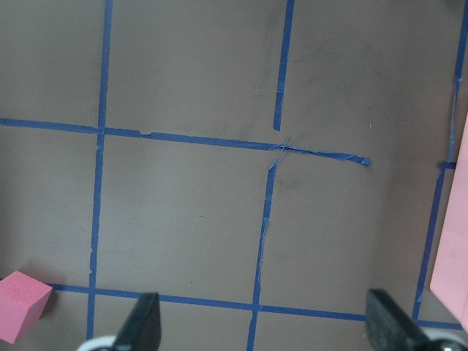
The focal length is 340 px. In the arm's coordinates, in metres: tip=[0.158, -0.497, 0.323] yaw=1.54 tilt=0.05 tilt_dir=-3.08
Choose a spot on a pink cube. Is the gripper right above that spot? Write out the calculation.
Pink cube: pixel (25, 295)
Going straight down, the gripper lands at: (247, 204)
Error right in the picture ≈ -0.305 m
Error up in the picture ≈ -0.115 m
Picture right, in the arm's axes = (cos(yaw), sin(yaw)) = (cos(1.54), sin(1.54)) = (0.031, 1.000)
Picture up, in the arm's axes = (-sin(yaw), cos(yaw)) = (-1.000, 0.031)
Move = error right · picture right + error up · picture up = -0.305 · (0.031, 1.000) + (-0.115) · (-1.000, 0.031) = (0.106, -0.309) m
Target = tip + move = (0.158, -0.497) + (0.106, -0.309) = (0.264, -0.806) m
Distance to move = √(0.106² + (-0.309)²) = 0.327 m
Lined up (within 0.02 m)? 0.327 ≥ 0.02, so no
